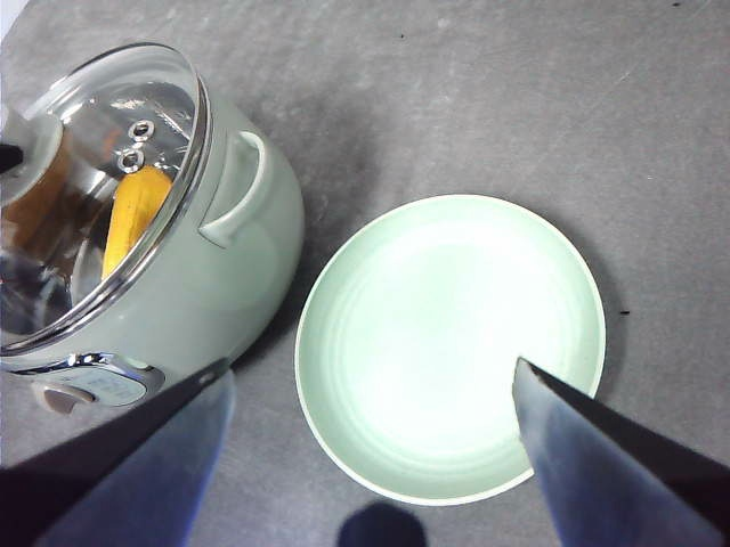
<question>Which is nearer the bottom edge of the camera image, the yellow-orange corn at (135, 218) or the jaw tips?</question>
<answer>the jaw tips</answer>
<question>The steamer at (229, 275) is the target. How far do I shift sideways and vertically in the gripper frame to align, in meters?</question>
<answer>0.094m to the left, 0.052m down</answer>
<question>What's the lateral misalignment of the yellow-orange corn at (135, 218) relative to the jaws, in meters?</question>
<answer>0.182m to the left</answer>
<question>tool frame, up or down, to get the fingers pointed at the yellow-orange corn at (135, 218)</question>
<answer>down</answer>
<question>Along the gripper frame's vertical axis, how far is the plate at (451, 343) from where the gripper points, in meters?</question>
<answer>0.096m down</answer>
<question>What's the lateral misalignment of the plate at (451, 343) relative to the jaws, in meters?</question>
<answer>0.052m to the right</answer>
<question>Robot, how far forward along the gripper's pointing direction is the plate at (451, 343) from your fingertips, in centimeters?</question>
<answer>18.6cm</answer>
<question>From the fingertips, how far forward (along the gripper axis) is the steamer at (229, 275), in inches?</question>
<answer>7.8in</answer>
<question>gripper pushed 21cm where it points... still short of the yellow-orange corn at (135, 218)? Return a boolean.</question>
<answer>true</answer>
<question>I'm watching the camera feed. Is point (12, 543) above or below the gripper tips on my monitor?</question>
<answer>below</answer>
